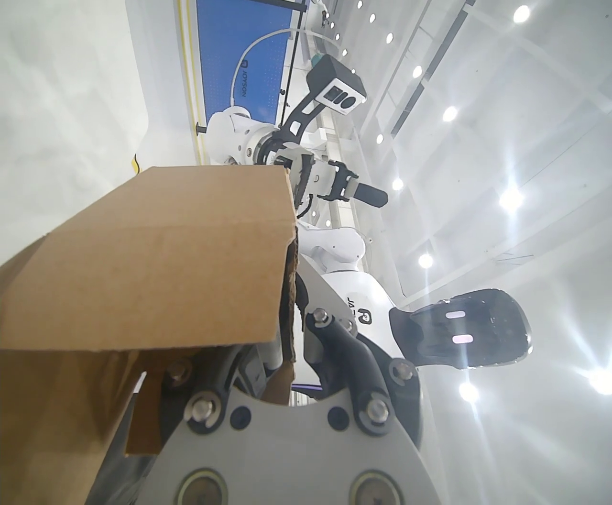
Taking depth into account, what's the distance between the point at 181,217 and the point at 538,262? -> About 421 centimeters
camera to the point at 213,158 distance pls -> About 35 centimeters
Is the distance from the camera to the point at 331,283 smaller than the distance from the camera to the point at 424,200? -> Yes
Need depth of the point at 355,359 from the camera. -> About 7 centimeters
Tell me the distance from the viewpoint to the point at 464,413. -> About 327 centimeters
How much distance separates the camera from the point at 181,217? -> About 7 centimeters
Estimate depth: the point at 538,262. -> About 276 centimeters
